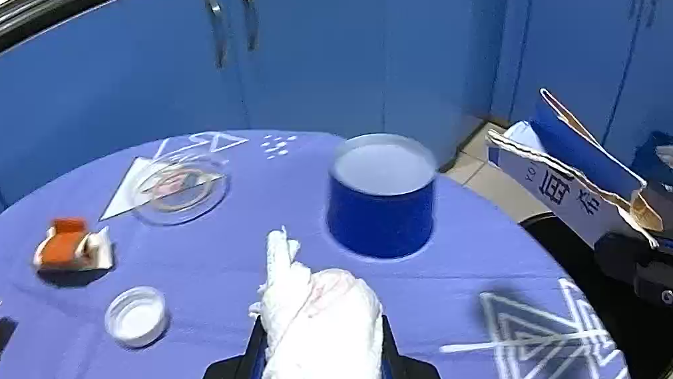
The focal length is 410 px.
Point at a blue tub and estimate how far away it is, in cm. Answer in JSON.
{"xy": [382, 199], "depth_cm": 24.4}
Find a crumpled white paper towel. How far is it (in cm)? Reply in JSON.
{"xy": [323, 378], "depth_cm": 8.9}
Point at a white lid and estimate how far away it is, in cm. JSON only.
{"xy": [137, 315], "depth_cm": 23.8}
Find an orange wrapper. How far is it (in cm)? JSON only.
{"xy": [70, 248], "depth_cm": 25.3}
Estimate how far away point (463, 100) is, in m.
1.194
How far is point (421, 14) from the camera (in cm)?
81.3
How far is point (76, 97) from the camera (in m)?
0.400
